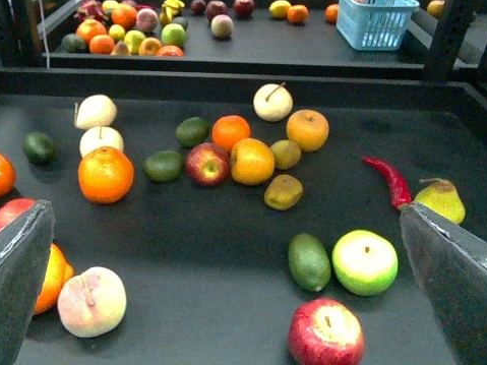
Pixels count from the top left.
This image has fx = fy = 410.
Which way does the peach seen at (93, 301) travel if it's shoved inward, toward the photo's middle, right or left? Right
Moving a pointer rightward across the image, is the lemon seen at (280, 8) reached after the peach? Yes
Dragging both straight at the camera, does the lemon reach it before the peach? No
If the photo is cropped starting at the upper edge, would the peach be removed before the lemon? No
